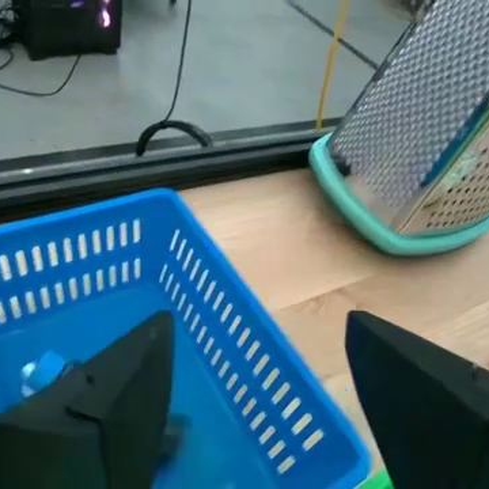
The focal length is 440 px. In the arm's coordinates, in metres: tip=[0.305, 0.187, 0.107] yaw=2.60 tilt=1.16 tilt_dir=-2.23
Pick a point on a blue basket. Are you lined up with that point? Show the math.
Blue basket: at (106, 313)
Where the gripper would land if it went straight down: (178, 479)
Offset right in the image ≈ -0.043 m
Offset up in the image ≈ 0.078 m
Image right, in the arm's axes = (cos(yaw), sin(yaw)) = (cos(2.60), sin(2.60)) = (-0.857, 0.516)
Image up, in the arm's axes = (-sin(yaw), cos(yaw)) = (-0.516, -0.857)
Move = offset right × image right + offset up × image up = -0.043 × (-0.857, 0.516) + 0.078 × (-0.516, -0.857) = (-0.003, -0.089) m
Goal = tip + move = (0.305, 0.187) + (-0.003, -0.089) = (0.302, 0.098) m
Distance to move = √((-0.003)² + (-0.089)²) = 0.089 m
Lined up (within 0.02 m)? 0.089 ≥ 0.02, so no
